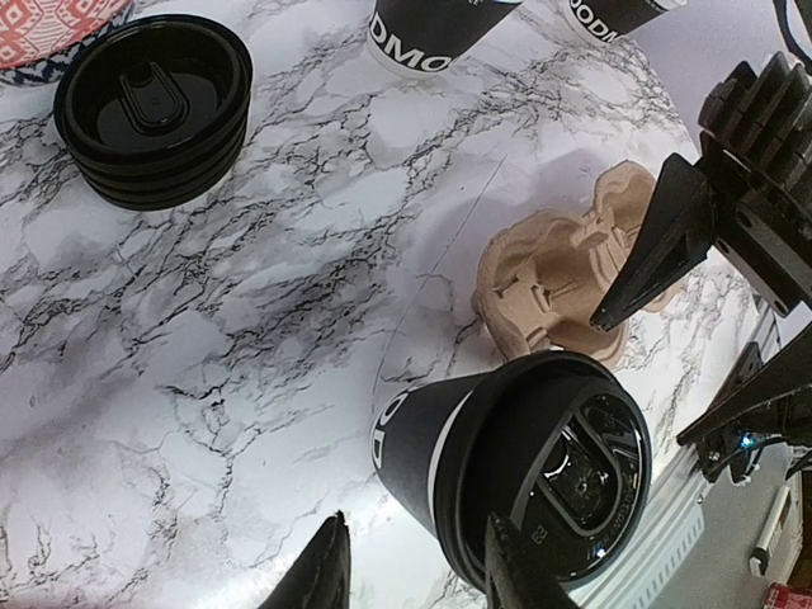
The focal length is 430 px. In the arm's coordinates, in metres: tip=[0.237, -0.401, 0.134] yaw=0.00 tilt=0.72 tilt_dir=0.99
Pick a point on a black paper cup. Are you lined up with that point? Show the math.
Black paper cup: at (537, 440)
Spot straight below the gripper: (312, 454)
Gap right in the image ≈ 0.035 m
Gap up in the image ≈ 0.020 m
Image right, in the arm's axes = (cos(yaw), sin(yaw)) = (cos(0.00), sin(0.00)) = (1.000, 0.000)
Image up, in the arm's axes = (-sin(yaw), cos(yaw)) = (0.000, 1.000)
Move = gap right · image right + gap up · image up = 0.035 · (1.000, 0.000) + 0.020 · (0.000, 1.000) = (0.035, 0.020) m
Goal = tip + move = (0.237, -0.401) + (0.035, 0.020) = (0.272, -0.381) m
Distance to move = √(0.035² + 0.020²) = 0.040 m
Lined up (within 0.02 m)? 0.040 ≥ 0.02, so no
